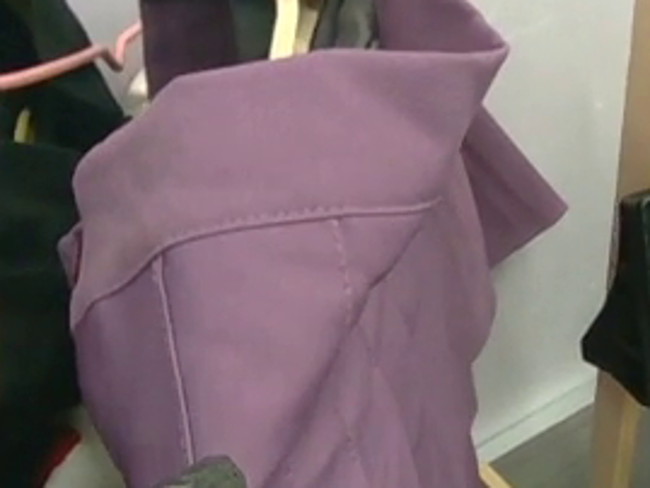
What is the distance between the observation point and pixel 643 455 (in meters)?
0.77

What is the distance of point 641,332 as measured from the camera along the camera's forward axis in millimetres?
462

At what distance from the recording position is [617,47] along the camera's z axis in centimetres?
69.8

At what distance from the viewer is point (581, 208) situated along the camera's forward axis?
75.8cm

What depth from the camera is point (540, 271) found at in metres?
0.76

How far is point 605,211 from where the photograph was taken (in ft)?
2.54

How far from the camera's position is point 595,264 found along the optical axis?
2.613ft

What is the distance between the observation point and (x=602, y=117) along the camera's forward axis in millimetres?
727
